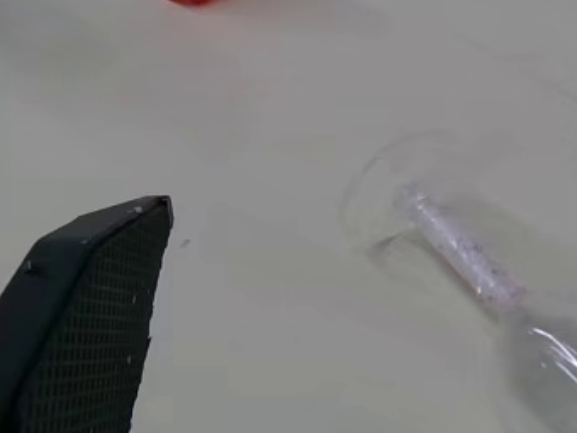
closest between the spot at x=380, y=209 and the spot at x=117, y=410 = spot at x=117, y=410
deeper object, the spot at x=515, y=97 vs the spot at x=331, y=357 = spot at x=515, y=97
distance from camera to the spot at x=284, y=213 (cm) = 36
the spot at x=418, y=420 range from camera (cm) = 28
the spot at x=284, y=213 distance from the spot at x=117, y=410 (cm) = 28
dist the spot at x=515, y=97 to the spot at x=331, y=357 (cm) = 19
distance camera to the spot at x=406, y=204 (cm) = 35
